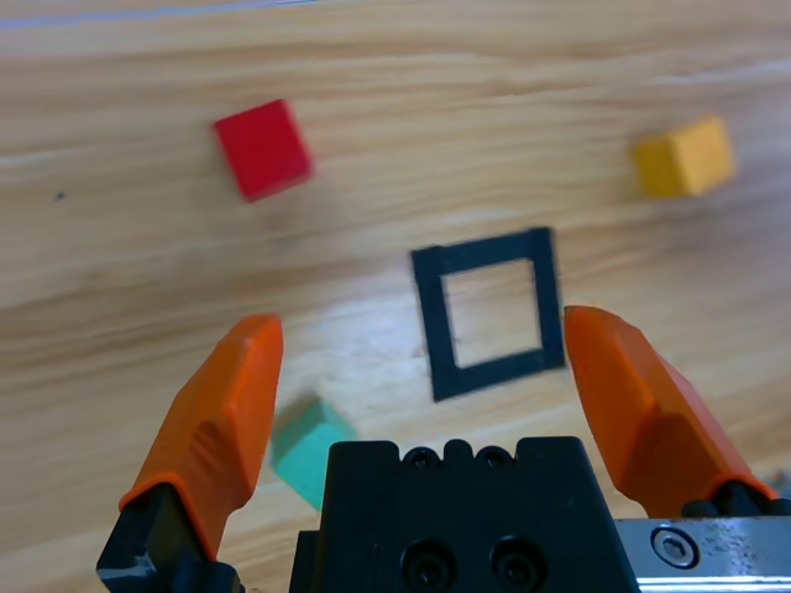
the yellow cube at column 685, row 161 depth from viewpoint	30.1cm
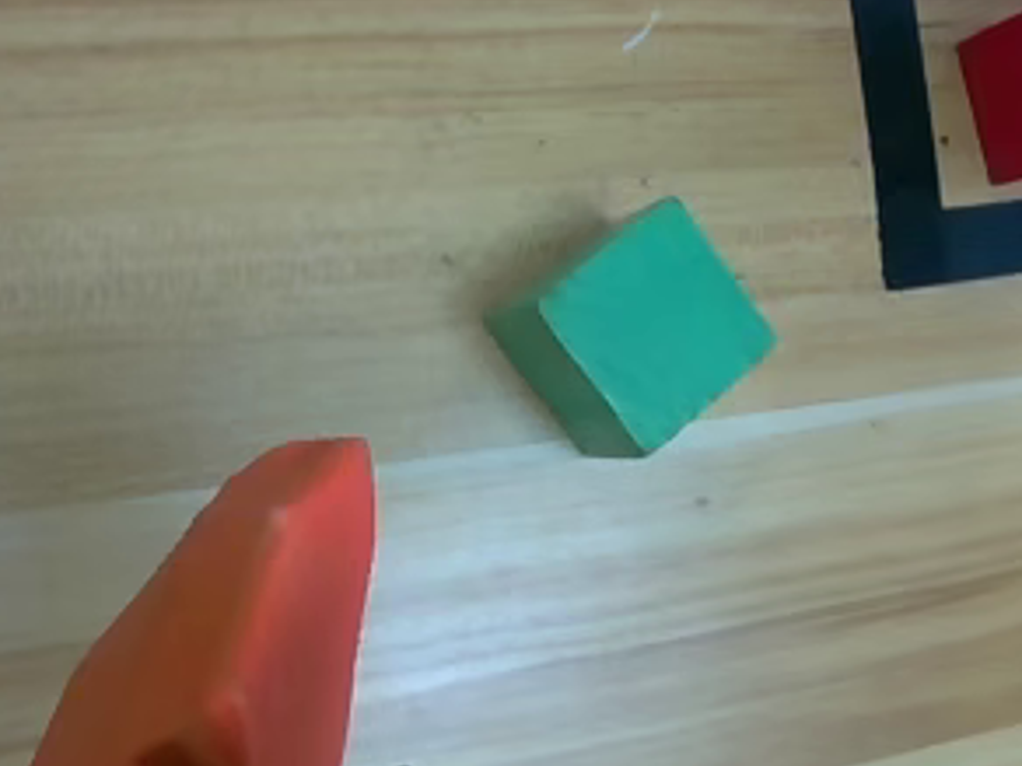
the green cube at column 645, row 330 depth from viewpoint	28.8cm
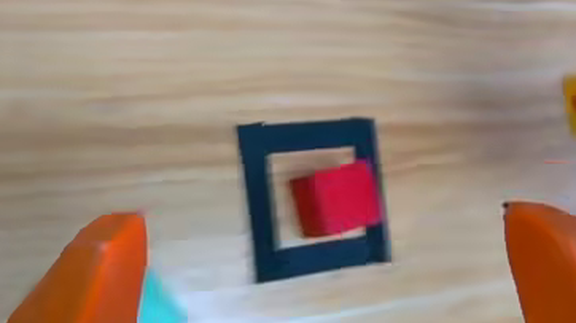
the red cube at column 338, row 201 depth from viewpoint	38.3cm
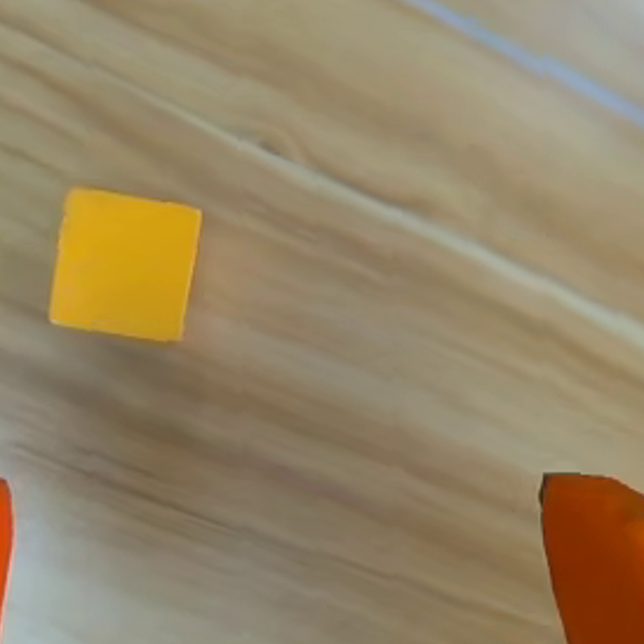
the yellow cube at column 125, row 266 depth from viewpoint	26.2cm
